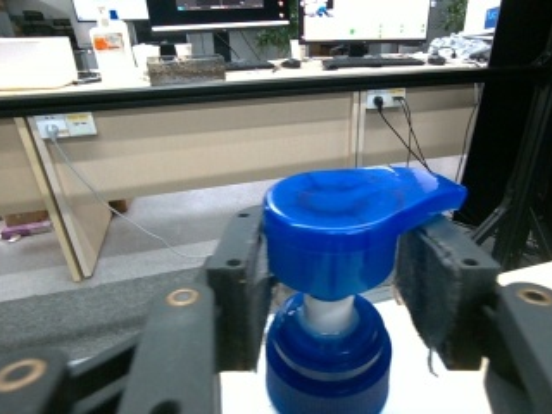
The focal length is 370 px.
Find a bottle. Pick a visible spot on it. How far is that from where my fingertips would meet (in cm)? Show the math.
Where the fingertips would meet: pixel (339, 228), depth ≈ 11.2 cm
Bottle: pixel (107, 35), depth ≈ 121.5 cm
Ahead = object depth − fingertip depth = 121.5 − 11.2 = 110.3 cm
Right of the fingertips ≈ -65.2 cm
Down from the fingertips ≈ -56.9 cm
Total distance = √(ahead² + right² + down²) = √(110.3² + (-65.2)² + (-56.9)²) = 140.2 cm
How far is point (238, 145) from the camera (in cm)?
152.3
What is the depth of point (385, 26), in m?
1.709
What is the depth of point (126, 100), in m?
0.847
